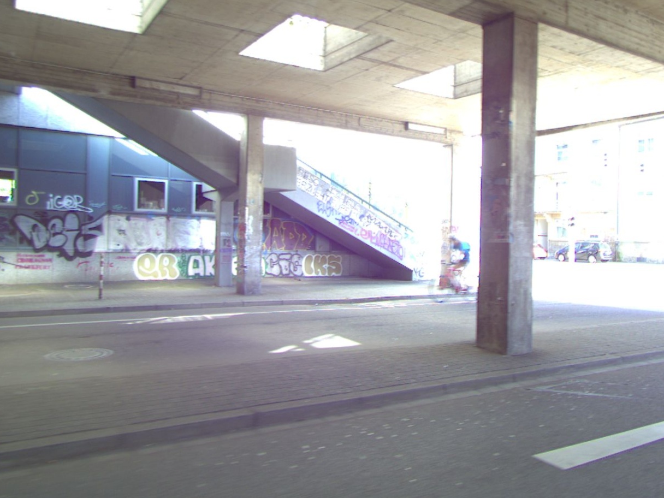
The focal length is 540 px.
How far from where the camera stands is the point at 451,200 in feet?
57.1

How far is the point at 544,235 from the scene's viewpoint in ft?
178

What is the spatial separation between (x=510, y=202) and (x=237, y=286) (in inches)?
337

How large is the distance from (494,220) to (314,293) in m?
7.46

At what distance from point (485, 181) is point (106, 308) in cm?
763

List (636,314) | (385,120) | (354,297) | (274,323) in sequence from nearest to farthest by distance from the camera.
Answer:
1. (274,323)
2. (636,314)
3. (354,297)
4. (385,120)

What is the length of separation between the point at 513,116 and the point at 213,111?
12078 millimetres

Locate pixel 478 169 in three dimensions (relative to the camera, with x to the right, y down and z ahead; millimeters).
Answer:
(1861, -981, 6918)

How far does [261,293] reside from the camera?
1313 cm

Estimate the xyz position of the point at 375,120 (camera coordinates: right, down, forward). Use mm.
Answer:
(1252, -3608, 15662)

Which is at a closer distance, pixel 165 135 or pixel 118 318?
pixel 118 318

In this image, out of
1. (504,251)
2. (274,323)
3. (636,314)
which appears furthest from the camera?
(636,314)

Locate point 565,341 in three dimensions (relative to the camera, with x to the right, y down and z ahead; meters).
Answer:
(3.09, 1.17, 7.28)

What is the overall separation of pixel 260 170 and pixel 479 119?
839cm

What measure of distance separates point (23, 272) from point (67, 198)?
2.21 meters

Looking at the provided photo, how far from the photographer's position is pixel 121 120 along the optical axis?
43.1 ft

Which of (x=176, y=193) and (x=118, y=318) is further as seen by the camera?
(x=176, y=193)

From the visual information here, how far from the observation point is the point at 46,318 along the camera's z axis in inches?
353

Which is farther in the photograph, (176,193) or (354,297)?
(176,193)

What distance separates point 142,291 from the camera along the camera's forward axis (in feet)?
40.6

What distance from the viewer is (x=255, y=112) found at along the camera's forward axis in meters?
13.6

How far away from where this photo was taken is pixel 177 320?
916 centimetres

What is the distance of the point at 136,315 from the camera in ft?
31.4
